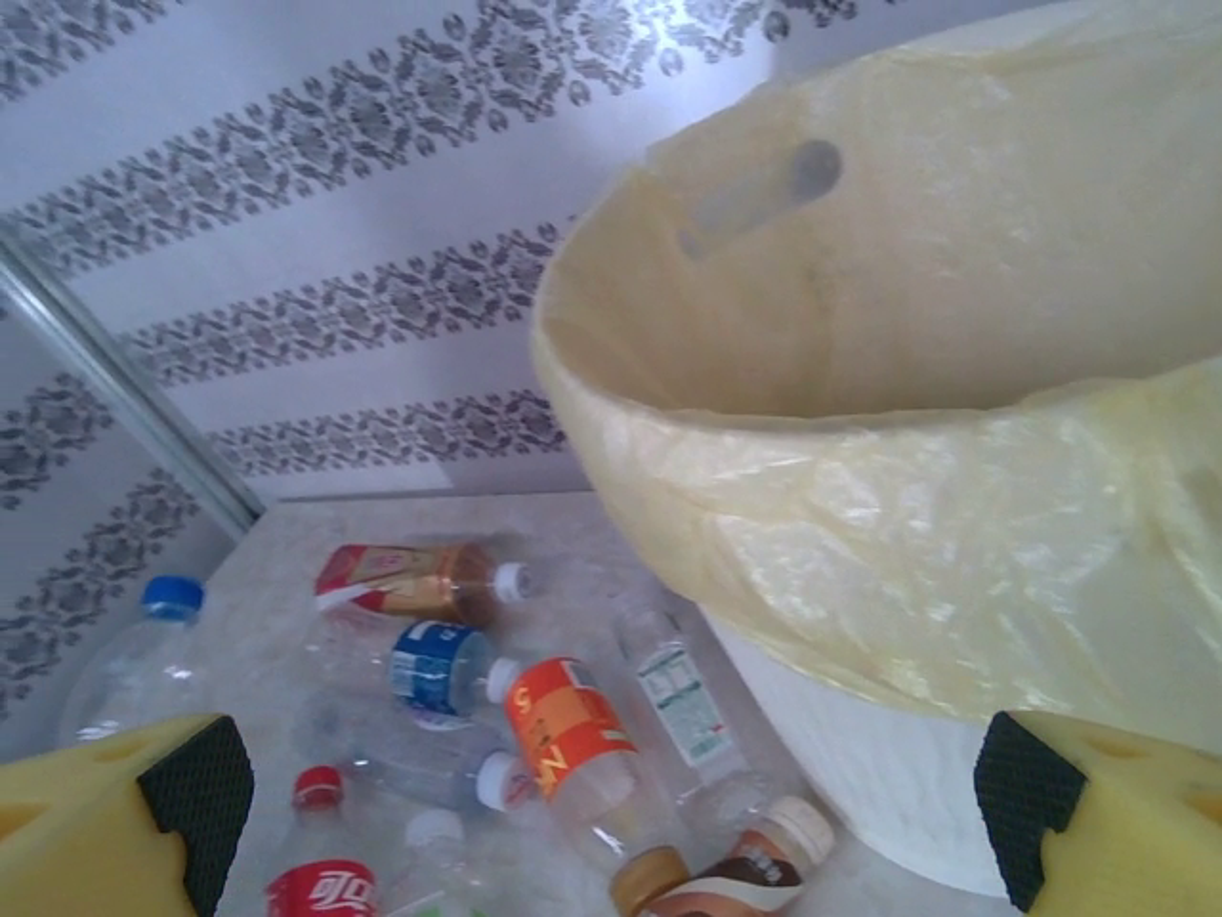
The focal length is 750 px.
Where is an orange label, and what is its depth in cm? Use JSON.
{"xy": [562, 717], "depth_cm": 42.5}
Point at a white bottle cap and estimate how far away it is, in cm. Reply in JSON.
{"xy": [506, 782], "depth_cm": 43.3}
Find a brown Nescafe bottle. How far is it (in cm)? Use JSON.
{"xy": [455, 583], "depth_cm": 55.6}
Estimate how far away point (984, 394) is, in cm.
39.7
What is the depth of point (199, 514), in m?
0.86
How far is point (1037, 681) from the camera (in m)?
0.15
